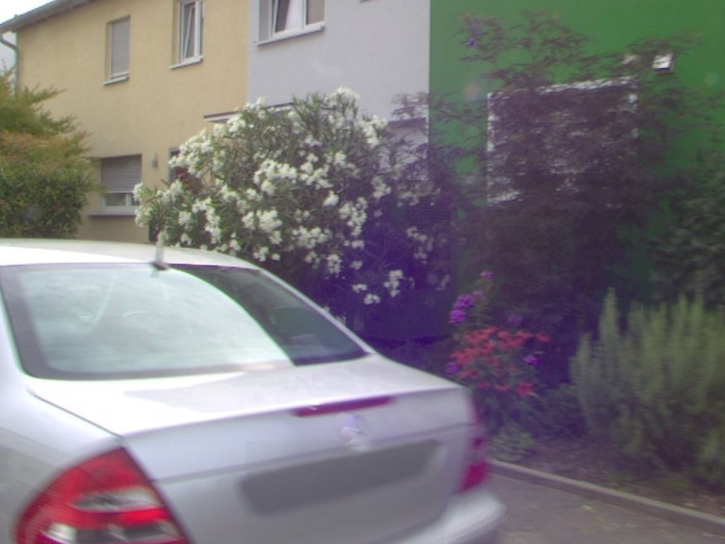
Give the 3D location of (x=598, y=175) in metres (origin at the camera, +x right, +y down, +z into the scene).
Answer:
(1.91, -0.75, 6.49)

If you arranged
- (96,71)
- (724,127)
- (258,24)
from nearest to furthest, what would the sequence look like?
(724,127)
(258,24)
(96,71)

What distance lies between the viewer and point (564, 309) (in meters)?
6.34

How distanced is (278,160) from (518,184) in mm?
2340

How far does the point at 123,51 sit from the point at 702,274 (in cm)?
1350

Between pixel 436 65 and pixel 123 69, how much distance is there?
9.03 metres

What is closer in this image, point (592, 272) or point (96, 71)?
point (592, 272)

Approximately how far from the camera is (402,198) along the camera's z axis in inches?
277

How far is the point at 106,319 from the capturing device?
4.92 m

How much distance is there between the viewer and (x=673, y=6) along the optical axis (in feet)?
24.3

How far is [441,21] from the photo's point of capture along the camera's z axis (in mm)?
9447

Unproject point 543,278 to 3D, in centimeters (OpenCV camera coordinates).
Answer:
(139, 5, 624)

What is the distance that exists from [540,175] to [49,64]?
1528 centimetres

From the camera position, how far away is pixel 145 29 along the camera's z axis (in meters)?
15.5

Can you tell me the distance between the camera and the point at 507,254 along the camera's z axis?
6506 millimetres

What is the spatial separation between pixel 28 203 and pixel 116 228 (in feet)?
17.3

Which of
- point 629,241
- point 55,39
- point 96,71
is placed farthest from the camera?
point 55,39

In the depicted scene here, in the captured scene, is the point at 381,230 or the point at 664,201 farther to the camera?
the point at 381,230

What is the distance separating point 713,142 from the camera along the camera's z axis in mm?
7139

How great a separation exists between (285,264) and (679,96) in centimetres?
349

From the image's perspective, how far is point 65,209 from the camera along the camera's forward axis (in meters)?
11.4

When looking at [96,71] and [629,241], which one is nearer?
[629,241]

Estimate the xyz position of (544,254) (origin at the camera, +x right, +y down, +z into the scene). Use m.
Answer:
(1.52, -0.14, 6.74)
